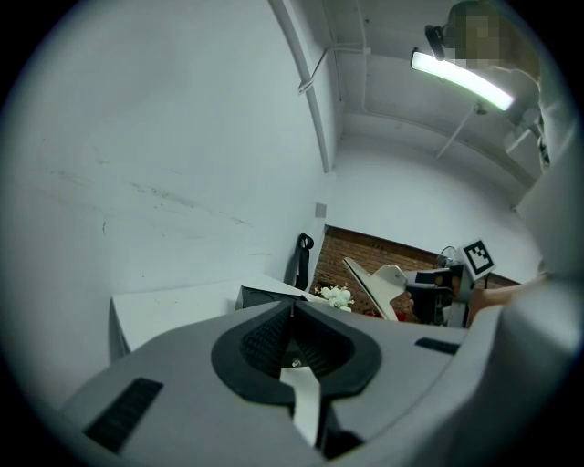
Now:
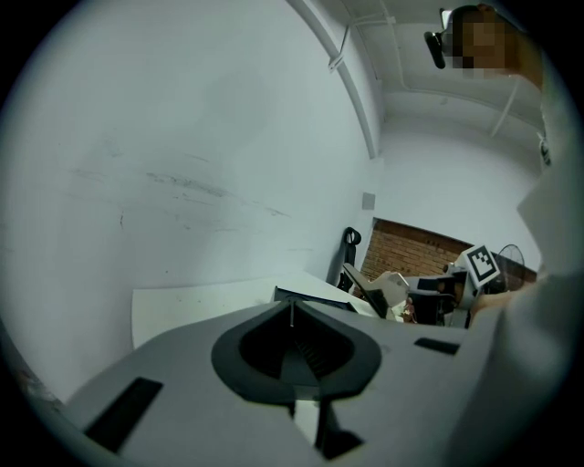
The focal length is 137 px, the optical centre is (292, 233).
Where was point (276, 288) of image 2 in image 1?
[245, 288]
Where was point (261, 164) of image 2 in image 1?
[229, 179]
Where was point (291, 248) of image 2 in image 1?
[251, 253]
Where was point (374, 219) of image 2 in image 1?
[325, 226]
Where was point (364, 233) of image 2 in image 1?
[316, 239]
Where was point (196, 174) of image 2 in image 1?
[174, 187]
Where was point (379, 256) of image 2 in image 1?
[330, 259]
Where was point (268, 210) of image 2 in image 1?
[233, 219]
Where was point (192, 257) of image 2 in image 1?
[166, 262]
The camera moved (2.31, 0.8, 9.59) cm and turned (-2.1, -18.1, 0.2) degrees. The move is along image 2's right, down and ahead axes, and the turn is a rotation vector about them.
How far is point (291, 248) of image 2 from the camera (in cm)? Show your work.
Same point in image 1: (251, 253)
Lens distortion: small
Without the rotation = (251, 253) rotated by (2.1, 18.1, -0.2) degrees = (296, 247)
Parallax in x = 296 − 291 = 5 px, too small to triangulate
Depth by eye ≈ 69.7 cm
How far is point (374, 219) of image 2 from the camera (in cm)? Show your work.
Same point in image 1: (325, 226)
Lens distortion: too large to triangulate
Depth by eye ≈ 169.2 cm
